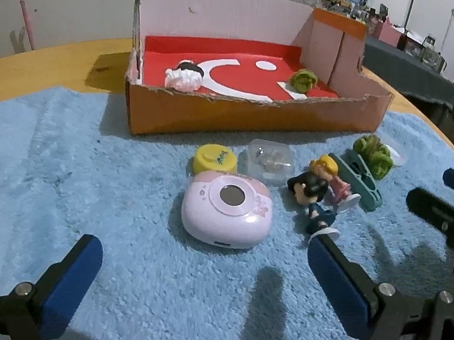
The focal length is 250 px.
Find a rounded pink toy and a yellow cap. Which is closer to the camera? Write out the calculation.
Rounded pink toy: at (225, 208), depth ≈ 13.0 cm
Yellow cap: at (214, 157), depth ≈ 17.0 cm
Comparison: 13.0 < 17.0
Closer to the camera: rounded pink toy
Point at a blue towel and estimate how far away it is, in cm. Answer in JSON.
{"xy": [182, 323], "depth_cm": 10.2}
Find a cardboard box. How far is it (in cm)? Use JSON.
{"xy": [329, 39], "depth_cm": 30.4}
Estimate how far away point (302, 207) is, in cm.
16.0
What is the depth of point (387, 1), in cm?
89.0
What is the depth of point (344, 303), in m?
0.070
